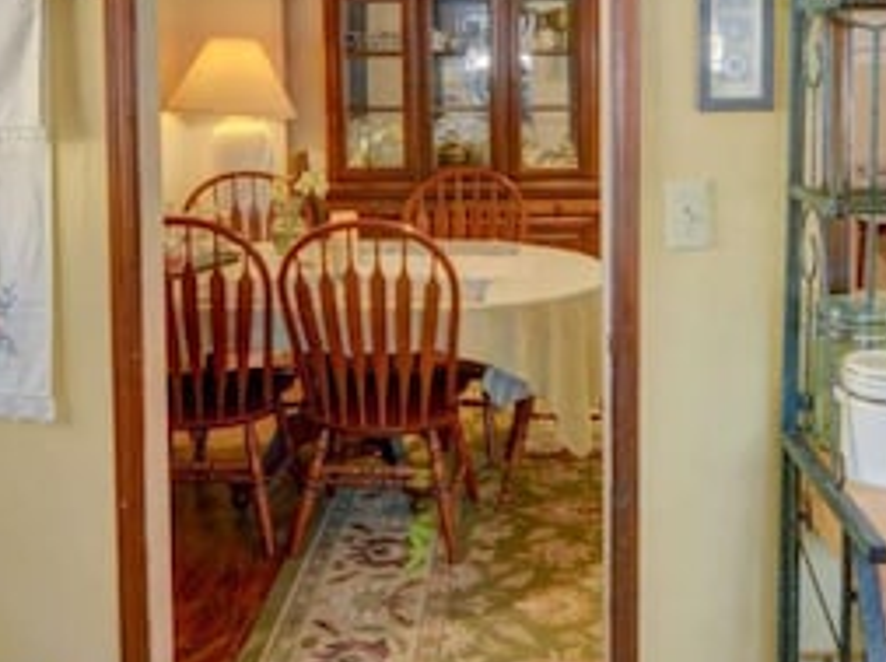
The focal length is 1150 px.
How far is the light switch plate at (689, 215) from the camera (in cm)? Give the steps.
Edge pixels: (689, 179), (689, 252)
True size ≈ 12.0 cm
Size in the image = 252 − 179 = 73 px
Depth = focal length × true size ÷ size in the image = 1150 × 12.0 ÷ 73 = 189.0 cm
